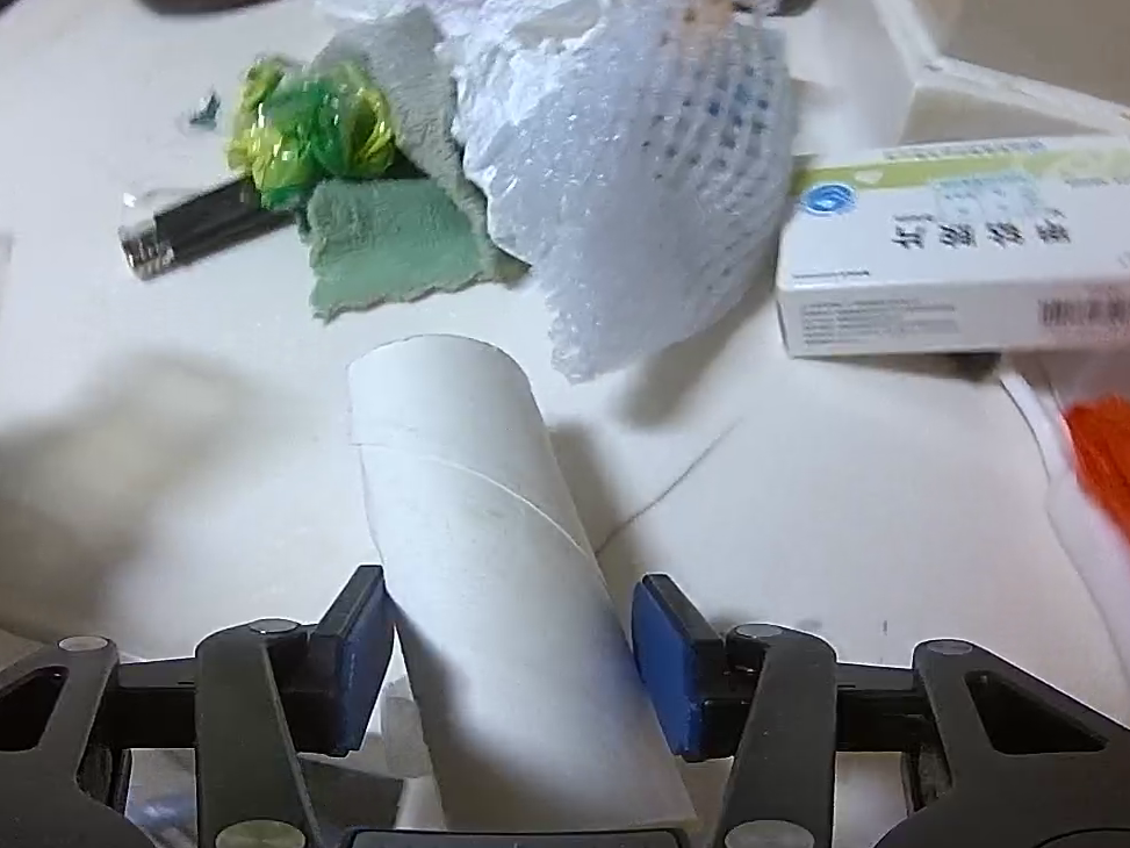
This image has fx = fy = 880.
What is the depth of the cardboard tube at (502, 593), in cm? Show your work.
Physical span ~ 3.2 cm
Opposite edges: (400, 622), (598, 567)
Span in pixels = sqrt((598 - 400)**2 + (622 - 567)**2) = 205 px
Depth = focal length * physical span / span in pixels = 880 * 3.2 / 205 = 13.7 cm
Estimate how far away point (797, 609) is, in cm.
18.5
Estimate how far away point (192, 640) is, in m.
0.180
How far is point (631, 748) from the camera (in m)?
0.111
